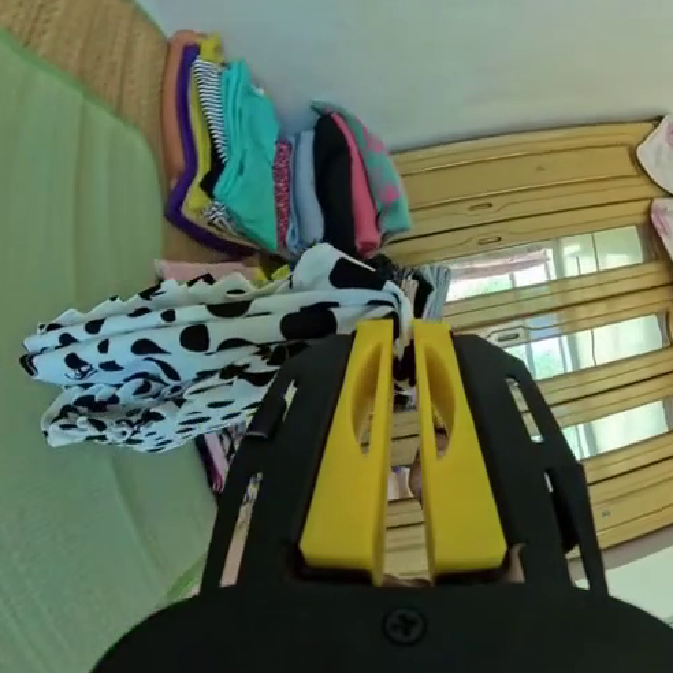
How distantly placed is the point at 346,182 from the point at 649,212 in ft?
6.21

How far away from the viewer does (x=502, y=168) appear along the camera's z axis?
2016mm

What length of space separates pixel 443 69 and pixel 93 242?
5.056 ft

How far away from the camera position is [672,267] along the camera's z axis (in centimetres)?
178.2

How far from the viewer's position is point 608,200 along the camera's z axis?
1.86 meters

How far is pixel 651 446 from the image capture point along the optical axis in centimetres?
185.4

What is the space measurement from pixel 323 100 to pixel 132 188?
3.704 feet

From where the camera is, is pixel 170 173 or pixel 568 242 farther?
pixel 568 242

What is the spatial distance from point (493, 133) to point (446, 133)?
0.31 metres

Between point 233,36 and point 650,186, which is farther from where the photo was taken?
point 650,186

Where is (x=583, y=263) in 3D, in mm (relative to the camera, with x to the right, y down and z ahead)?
(1459, -446, 1957)

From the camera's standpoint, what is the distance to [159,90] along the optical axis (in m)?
0.94

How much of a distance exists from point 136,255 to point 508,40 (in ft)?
5.21

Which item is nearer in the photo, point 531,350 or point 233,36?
point 233,36

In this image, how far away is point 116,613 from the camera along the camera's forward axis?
52.0 centimetres

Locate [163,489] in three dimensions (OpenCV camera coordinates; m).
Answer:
(-0.385, 0.325, 0.765)

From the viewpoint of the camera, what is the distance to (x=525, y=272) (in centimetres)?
204.5

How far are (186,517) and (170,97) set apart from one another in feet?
3.63

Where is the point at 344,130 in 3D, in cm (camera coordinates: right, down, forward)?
(0.9, -89.0, 153.9)

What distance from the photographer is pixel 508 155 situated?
79.07 inches

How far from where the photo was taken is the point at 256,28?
106.9 cm
